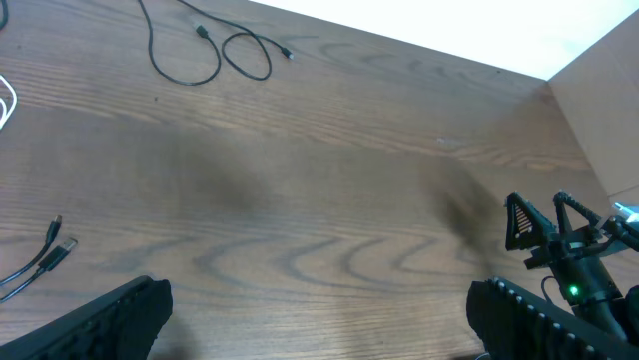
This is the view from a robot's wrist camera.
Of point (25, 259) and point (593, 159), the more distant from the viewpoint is point (593, 159).
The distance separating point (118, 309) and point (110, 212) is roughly 16.5 inches.
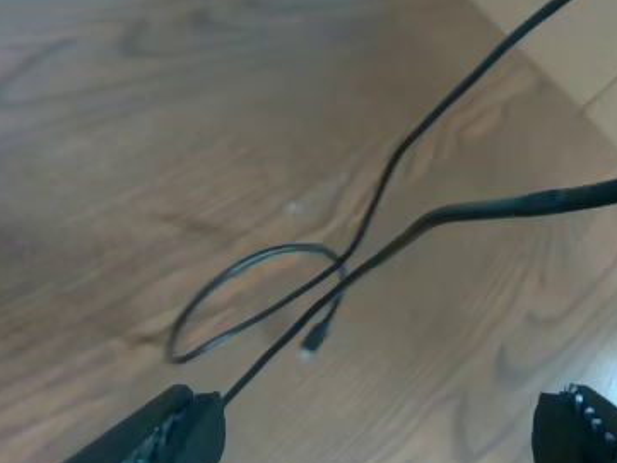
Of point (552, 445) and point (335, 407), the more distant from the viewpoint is point (335, 407).
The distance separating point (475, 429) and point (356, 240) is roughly 7.8 inches.
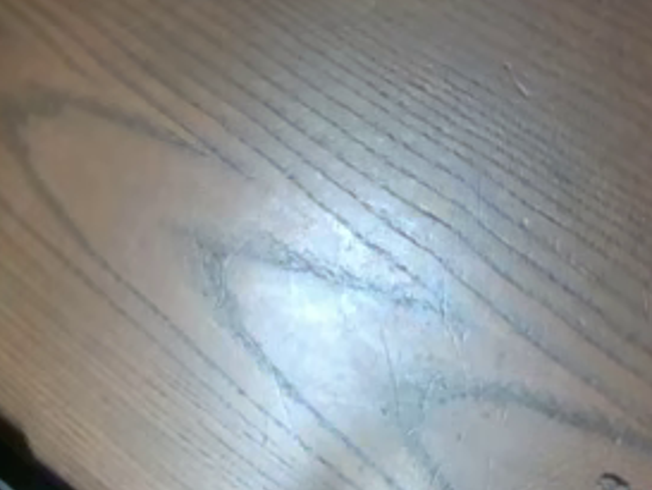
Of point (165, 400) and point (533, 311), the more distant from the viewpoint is point (165, 400).
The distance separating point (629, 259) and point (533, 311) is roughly 1.3 inches.
